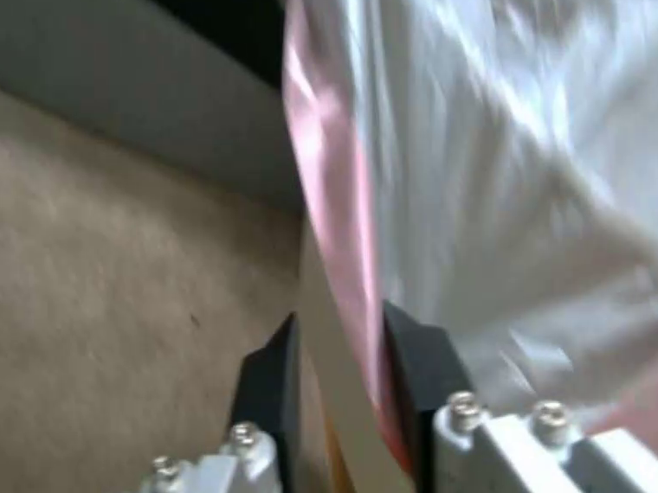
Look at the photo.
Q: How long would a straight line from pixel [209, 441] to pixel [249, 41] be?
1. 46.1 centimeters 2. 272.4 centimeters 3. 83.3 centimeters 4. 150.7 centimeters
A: 1.
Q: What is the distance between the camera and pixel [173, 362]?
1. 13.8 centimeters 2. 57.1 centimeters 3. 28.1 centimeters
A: 2.
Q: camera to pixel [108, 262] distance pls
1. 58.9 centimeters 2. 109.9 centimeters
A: 1.
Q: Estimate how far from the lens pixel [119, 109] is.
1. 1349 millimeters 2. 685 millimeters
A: 2.
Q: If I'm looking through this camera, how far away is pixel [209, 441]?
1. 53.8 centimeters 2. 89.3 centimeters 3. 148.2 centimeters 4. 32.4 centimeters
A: 1.
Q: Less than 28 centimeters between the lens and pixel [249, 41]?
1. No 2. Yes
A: 1.
